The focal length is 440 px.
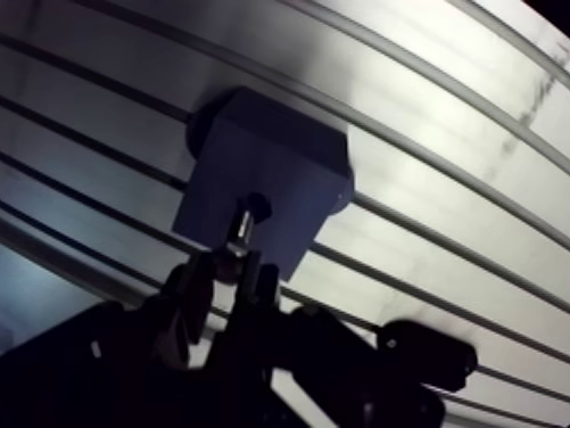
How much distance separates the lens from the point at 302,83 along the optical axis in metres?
0.27

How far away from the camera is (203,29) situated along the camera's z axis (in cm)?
25.3

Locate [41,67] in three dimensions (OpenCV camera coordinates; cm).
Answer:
(-18.1, -10.9, 27.3)

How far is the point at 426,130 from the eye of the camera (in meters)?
0.27

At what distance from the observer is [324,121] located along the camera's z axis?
0.27 m

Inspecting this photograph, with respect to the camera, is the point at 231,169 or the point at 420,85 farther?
the point at 420,85

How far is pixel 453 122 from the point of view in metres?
0.26

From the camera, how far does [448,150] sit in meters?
0.27

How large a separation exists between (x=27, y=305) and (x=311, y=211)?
327mm

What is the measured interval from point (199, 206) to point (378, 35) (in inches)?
5.87

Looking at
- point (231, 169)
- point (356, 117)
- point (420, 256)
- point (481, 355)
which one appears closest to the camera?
point (231, 169)

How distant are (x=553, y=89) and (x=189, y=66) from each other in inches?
9.47

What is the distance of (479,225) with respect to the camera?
29.7 centimetres

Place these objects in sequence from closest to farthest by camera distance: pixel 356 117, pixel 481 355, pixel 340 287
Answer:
pixel 356 117 < pixel 340 287 < pixel 481 355

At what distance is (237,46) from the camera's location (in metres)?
0.26

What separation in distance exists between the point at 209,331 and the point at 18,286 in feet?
0.65

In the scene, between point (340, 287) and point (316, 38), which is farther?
point (340, 287)

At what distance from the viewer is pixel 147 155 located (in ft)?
0.98

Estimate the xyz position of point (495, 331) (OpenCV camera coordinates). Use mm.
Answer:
(187, 105, 346)

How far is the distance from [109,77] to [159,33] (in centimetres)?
5.1

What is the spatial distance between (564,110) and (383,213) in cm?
15.1

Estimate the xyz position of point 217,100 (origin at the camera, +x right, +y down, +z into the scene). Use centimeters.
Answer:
(-4.4, -7.3, 27.5)

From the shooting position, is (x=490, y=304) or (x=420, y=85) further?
(x=490, y=304)
